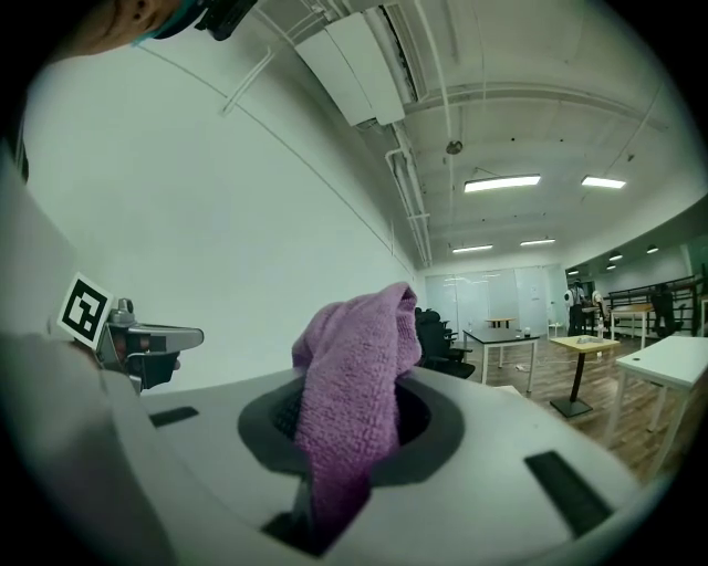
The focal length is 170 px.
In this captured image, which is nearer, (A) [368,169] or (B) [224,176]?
(B) [224,176]

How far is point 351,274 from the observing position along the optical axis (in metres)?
1.40

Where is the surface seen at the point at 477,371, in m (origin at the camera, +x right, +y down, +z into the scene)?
(2.268, 1.690, 2.422)

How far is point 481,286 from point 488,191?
2.86 metres

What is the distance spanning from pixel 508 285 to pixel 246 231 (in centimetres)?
611.5

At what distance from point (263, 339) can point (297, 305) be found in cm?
24.9

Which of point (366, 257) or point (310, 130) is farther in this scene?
point (366, 257)

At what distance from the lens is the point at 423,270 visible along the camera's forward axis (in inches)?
217.42

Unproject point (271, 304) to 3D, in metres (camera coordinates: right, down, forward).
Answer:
(-0.364, 0.109, 0.693)

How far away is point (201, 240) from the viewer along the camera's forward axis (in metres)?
0.45

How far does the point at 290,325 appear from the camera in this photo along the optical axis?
2.539 ft

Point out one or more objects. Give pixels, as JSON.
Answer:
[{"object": "cloth", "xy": [352, 381]}]

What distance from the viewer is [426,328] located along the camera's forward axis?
2.08 meters

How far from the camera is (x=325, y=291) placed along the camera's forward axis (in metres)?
1.07

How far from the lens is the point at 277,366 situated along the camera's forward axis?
665 mm

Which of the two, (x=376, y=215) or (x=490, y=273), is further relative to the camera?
(x=490, y=273)

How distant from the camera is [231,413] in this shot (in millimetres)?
44

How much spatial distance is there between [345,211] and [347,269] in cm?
52.2
